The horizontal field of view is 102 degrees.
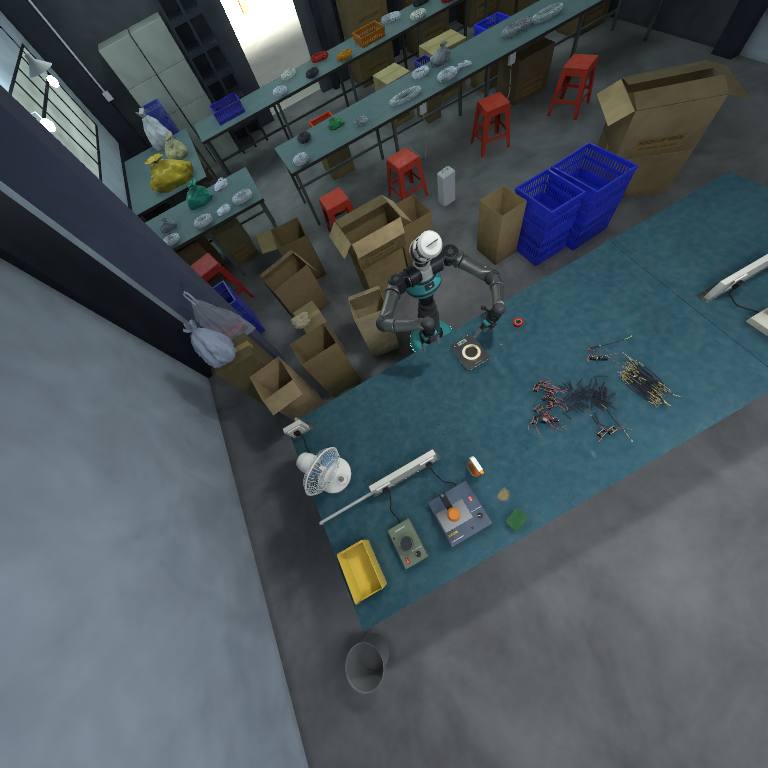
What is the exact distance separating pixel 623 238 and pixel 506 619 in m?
2.648

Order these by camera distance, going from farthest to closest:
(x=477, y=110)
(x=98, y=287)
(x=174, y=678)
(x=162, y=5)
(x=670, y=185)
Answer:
(x=162, y=5), (x=477, y=110), (x=670, y=185), (x=98, y=287), (x=174, y=678)

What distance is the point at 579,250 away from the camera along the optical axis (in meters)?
3.025

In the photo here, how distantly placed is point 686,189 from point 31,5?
24.373 feet

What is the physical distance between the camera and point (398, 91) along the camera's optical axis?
3.585 m

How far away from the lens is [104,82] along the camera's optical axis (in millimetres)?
4257

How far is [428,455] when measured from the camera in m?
1.663

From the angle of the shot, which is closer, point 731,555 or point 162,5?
point 731,555

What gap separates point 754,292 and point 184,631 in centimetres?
369.4

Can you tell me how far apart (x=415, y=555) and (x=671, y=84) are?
14.302ft

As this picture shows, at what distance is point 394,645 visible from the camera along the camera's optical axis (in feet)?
6.856

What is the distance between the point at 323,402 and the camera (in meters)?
2.913

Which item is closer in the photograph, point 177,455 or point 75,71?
point 177,455

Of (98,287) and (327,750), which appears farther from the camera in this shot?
(98,287)

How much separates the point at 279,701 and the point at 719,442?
11.238 feet

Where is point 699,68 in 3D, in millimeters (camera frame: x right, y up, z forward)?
(2551, 2551, 2509)

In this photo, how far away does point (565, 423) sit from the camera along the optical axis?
170.8cm

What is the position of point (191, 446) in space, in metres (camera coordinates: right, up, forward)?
(-1.568, -0.509, 2.528)

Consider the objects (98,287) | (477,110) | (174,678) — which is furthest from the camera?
(477,110)

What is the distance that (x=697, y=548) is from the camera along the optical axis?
6.426ft

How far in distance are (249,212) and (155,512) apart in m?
4.176

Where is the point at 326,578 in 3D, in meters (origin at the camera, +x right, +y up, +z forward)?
(-0.434, -1.467, 2.341)

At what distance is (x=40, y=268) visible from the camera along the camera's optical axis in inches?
78.63
